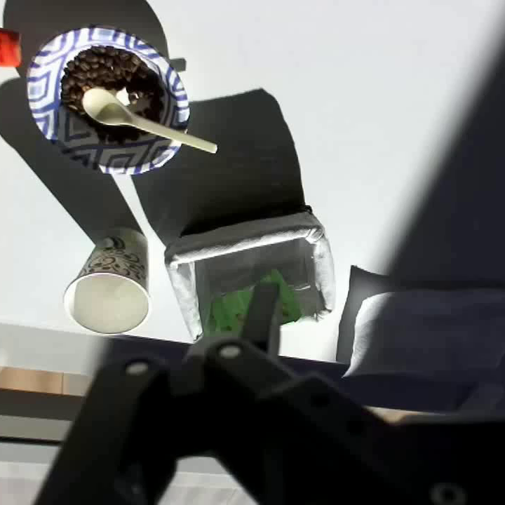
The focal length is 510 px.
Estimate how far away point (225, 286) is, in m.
0.649
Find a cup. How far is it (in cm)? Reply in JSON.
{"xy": [106, 295], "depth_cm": 59.9}
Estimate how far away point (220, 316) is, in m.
0.628
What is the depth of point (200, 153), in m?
0.592
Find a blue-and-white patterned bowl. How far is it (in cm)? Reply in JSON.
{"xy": [130, 158], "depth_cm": 54.4}
